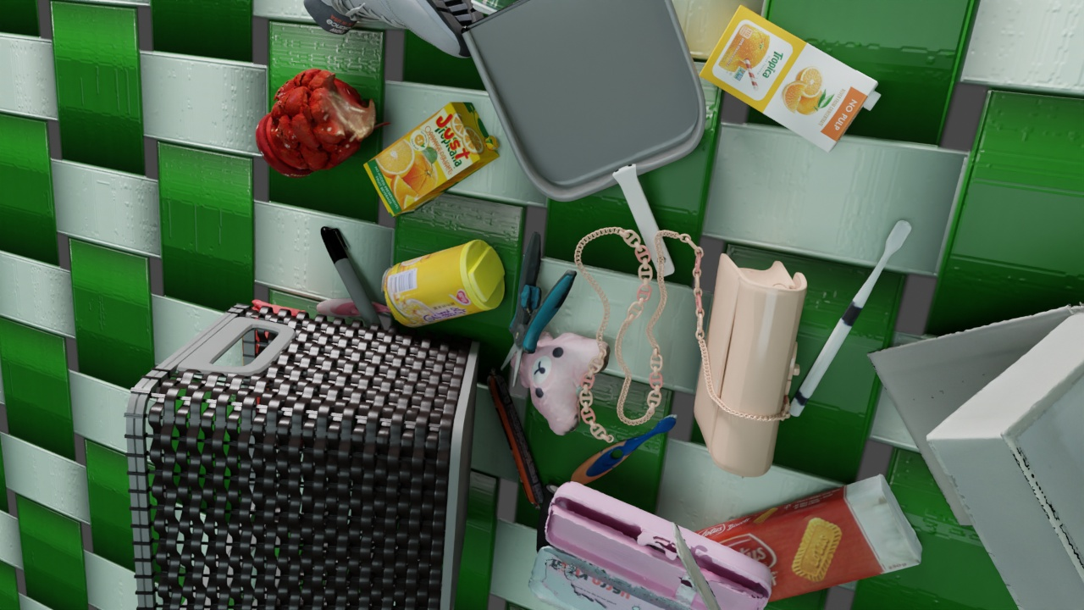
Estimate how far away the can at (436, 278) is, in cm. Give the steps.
Endpoints: (387, 304), (504, 269)
True span ≈ 11.9 cm
Span in the image = √((504 - 387)² + (304 - 269)²) = 122 px
Focal length ≈ 780 px
Distance from the camera = focal length × true span / span in the image = 780 × 11.9 / 122 = 76.1 cm
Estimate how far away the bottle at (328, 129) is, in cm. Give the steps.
Endpoints: (271, 168), (354, 88)
True span ≈ 11.2 cm
Span in the image = √((354 - 271)² + (168 - 88)²) = 115 px
Distance from the camera = focal length × true span / span in the image = 780 × 11.2 / 115 = 76.0 cm
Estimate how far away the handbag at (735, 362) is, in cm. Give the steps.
Endpoints: (724, 255), (724, 470)
True span ≈ 17.3 cm
Span in the image = 470 - 255 = 215 px
Distance from the camera = focal length × true span / span in the image = 780 × 17.3 / 215 = 62.8 cm
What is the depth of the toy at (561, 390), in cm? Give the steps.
Endpoints: (581, 335), (554, 433)
True span ≈ 9.6 cm
Span in the image = √((581 - 554)² + (433 - 335)²) = 102 px
Distance from the camera = focal length × true span / span in the image = 780 × 9.6 / 102 = 73.4 cm
